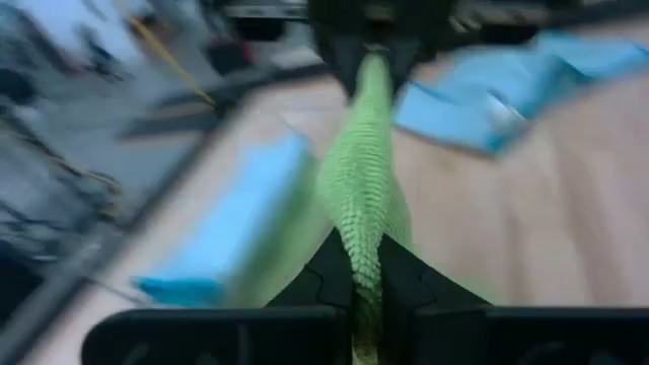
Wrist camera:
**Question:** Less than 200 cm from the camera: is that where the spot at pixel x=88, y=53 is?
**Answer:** no

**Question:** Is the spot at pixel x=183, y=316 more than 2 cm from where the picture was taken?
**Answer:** yes

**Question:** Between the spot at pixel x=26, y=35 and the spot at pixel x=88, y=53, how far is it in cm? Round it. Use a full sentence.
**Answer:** The straight-line distance between the spot at pixel x=88, y=53 and the spot at pixel x=26, y=35 is 62 cm.

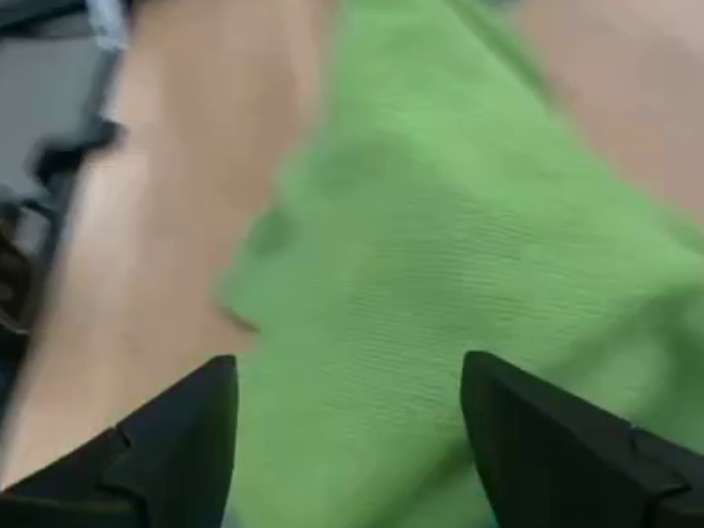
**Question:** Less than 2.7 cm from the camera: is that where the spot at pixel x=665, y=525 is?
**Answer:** no

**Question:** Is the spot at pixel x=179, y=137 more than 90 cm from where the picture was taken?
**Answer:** no

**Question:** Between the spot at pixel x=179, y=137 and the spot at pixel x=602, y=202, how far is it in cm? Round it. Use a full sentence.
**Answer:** The straight-line distance between the spot at pixel x=602, y=202 and the spot at pixel x=179, y=137 is 26 cm.

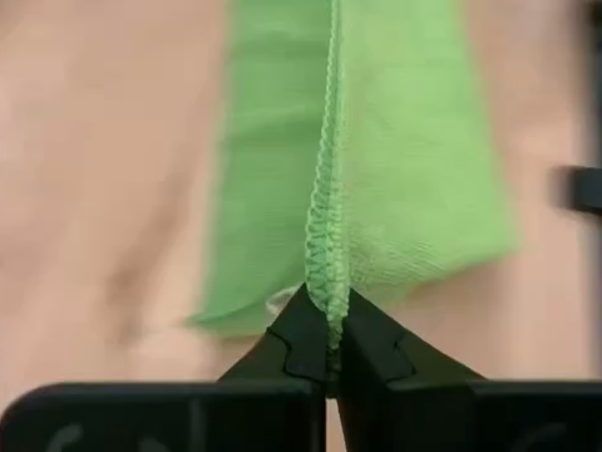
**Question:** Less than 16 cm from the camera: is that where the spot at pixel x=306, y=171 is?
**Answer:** no

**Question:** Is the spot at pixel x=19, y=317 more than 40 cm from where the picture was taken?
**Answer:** no

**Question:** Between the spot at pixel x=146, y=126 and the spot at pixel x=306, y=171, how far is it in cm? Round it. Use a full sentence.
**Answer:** The straight-line distance between the spot at pixel x=306, y=171 and the spot at pixel x=146, y=126 is 10 cm.

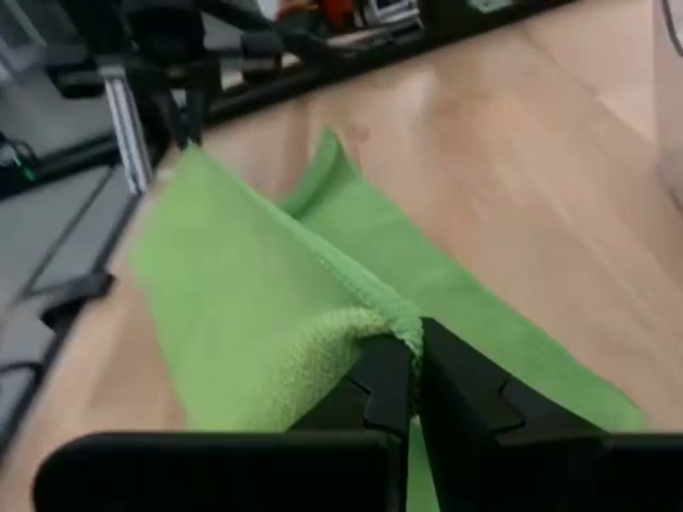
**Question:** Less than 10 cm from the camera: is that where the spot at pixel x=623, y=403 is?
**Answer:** no

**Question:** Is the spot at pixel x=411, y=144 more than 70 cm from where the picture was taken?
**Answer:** no

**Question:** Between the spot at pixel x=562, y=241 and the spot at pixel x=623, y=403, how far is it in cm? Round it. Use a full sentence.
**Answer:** The straight-line distance between the spot at pixel x=623, y=403 and the spot at pixel x=562, y=241 is 10 cm.

